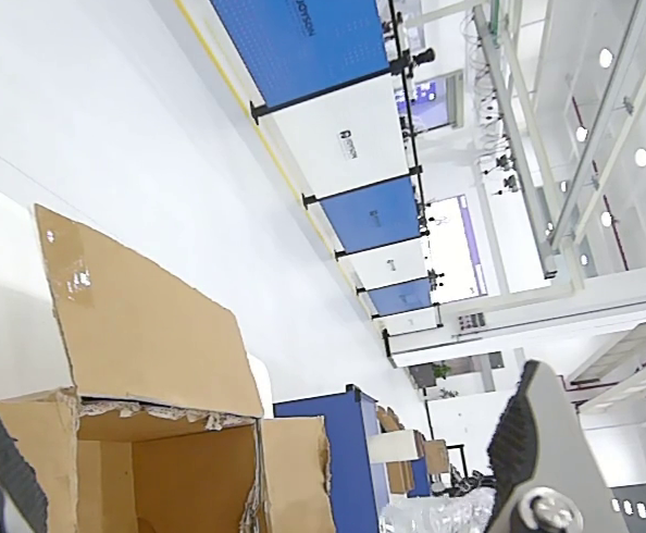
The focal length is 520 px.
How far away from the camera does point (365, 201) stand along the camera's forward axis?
5145 millimetres

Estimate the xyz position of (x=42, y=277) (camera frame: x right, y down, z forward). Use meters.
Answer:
(-0.272, 0.009, 0.484)

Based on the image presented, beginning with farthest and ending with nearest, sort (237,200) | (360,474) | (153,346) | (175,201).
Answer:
(237,200) > (175,201) > (360,474) > (153,346)

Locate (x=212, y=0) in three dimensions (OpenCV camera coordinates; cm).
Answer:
(-63.7, -152.1, 314.5)

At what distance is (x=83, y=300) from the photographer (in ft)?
0.972

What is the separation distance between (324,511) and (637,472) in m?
8.005

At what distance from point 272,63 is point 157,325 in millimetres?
3547

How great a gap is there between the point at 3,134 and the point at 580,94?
748.7cm

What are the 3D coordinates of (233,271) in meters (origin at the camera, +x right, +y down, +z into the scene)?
(-0.494, 0.027, 2.883)

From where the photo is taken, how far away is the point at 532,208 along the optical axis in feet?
23.118

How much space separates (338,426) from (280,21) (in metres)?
2.786

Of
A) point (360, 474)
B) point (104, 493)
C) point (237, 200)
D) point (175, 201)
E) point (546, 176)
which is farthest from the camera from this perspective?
point (546, 176)

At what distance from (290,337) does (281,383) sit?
0.467m

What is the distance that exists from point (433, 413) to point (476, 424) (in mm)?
578

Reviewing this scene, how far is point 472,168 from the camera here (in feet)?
23.195

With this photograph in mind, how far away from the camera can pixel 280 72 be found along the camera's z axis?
3699 mm

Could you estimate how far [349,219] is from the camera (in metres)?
5.308

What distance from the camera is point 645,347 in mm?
7308

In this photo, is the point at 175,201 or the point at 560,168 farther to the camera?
the point at 560,168

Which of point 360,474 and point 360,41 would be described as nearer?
point 360,474

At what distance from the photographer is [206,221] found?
2697 millimetres

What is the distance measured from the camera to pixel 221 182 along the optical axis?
3.035 metres

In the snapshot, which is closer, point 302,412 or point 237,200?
point 302,412
